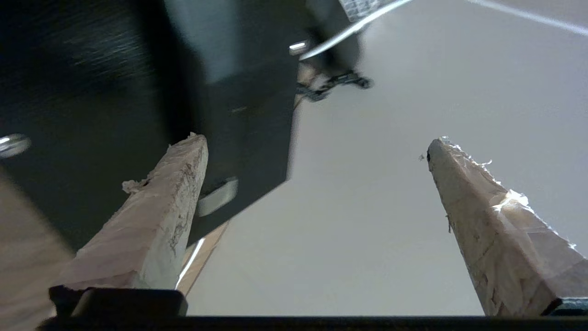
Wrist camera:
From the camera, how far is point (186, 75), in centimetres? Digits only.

15.4

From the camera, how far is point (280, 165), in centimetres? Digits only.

27.2

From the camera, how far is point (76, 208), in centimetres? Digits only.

14.9

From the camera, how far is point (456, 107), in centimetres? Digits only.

40.4

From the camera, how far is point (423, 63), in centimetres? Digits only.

43.0

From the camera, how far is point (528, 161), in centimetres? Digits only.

36.0

